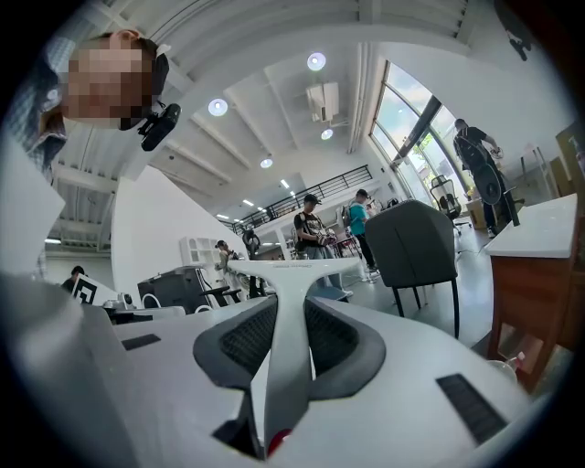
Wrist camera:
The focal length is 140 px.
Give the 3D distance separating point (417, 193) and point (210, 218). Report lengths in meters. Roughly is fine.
6.43 meters
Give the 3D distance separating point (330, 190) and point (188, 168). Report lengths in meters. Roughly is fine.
6.32 meters
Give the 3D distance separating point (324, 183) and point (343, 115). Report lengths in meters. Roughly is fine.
2.96 meters
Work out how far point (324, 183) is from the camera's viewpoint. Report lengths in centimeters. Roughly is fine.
590 centimeters
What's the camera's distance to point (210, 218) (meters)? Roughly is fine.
3.76 meters
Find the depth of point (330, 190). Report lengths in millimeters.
5832 millimeters
